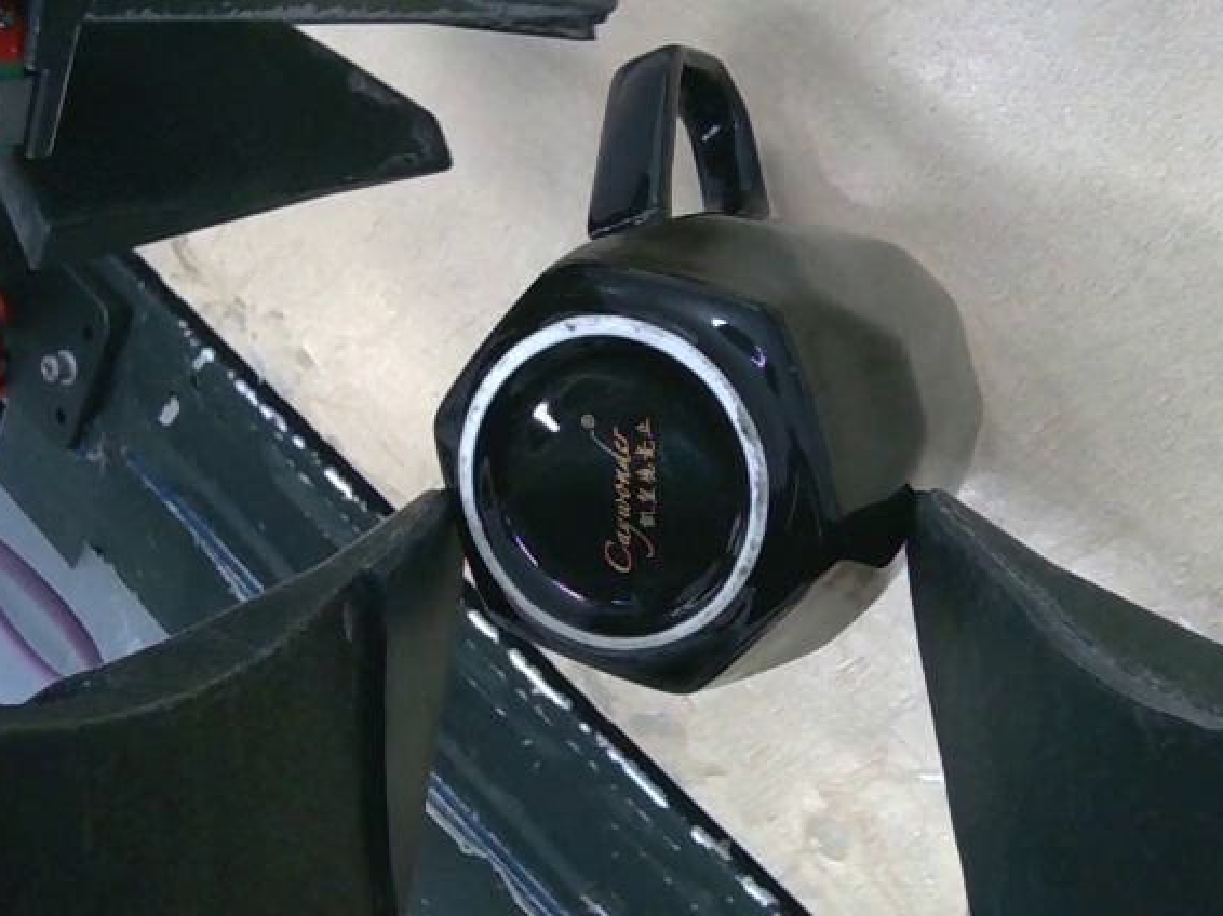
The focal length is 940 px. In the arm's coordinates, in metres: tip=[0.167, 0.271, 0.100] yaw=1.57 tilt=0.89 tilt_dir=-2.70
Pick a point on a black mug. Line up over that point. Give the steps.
Black mug: at (716, 396)
Going straight down, the gripper lands at: (688, 508)
Offset right in the image ≈ 0.017 m
Offset up in the image ≈ 0.021 m
Image right, in the arm's axes = (cos(yaw), sin(yaw)) = (cos(1.57), sin(1.57)) = (0.001, 1.000)
Image up, in the arm's axes = (-sin(yaw), cos(yaw)) = (-1.000, 0.001)
Move = offset right * image right + offset up * image up = 0.017 * (0.001, 1.000) + 0.021 * (-1.000, 0.001) = (-0.021, 0.017) m
New position = tip + move = (0.167, 0.271) + (-0.021, 0.017) = (0.146, 0.288) m
Length of the move = sqrt((-0.021)^2 + 0.017^2) = 0.027 m
Lined up before moving (within 0.02 m)? 0.027 >= 0.02, so no
